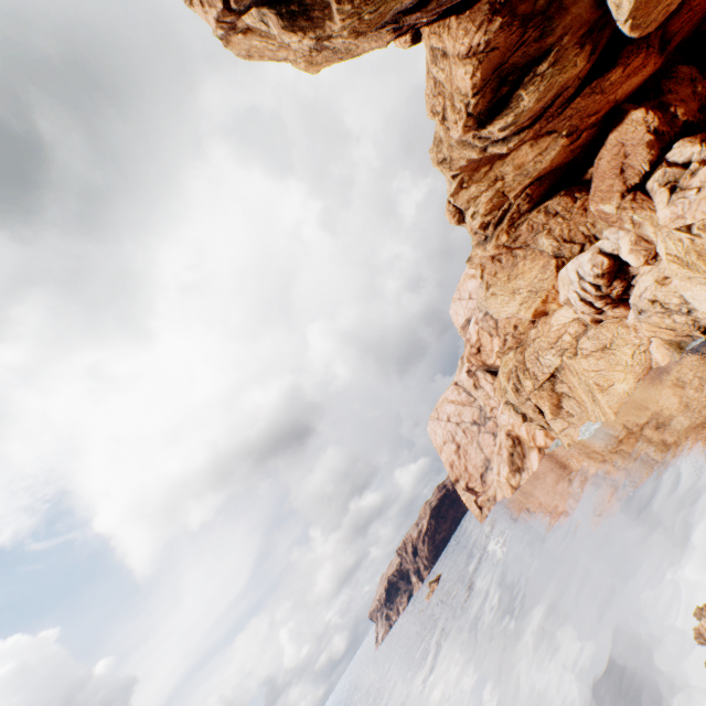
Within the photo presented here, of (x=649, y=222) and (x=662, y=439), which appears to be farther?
(x=649, y=222)

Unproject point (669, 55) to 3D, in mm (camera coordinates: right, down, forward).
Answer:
(29210, -27476, 32625)

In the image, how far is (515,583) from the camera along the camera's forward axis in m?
41.5

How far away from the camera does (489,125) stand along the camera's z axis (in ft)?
98.6

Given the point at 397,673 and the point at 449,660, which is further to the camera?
the point at 397,673

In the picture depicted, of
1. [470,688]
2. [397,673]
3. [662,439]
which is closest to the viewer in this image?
[662,439]

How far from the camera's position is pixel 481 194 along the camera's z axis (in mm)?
45656

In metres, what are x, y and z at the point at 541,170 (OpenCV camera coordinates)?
(21.53, -20.90, 40.41)

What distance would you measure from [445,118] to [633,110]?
18.7 metres

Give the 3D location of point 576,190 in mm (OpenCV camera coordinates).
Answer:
(26855, -19561, 42438)

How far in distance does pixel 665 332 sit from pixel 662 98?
875 inches

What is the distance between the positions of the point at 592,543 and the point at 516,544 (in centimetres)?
2391

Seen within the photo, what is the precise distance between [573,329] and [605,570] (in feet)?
119

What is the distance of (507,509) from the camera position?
7081 centimetres

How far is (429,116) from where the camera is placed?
34.9 m

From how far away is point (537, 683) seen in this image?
25141 mm

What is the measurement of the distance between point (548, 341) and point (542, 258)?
13.5m

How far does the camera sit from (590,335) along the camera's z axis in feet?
161

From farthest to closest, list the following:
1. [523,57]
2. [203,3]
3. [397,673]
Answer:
[397,673] → [523,57] → [203,3]

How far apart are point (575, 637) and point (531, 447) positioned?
5132 centimetres

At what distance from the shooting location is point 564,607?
2786cm

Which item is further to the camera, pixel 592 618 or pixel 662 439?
pixel 662 439

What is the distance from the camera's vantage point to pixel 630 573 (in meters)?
22.6
